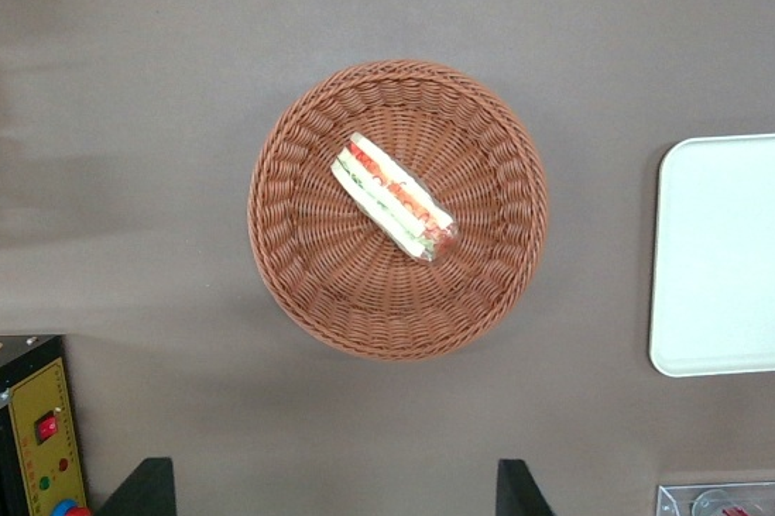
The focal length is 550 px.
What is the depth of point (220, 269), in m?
0.60
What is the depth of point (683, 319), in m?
0.62
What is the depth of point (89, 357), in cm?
62.3
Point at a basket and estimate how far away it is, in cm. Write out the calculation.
Position in the image: (335, 271)
Opposite edges: (249, 210), (547, 210)
Size in the image = 547 - 249 = 298 px
Real size ≈ 29.0 cm
Distance = focal length * real size / size in the image = 550 * 29.0 / 298 = 53.5 cm
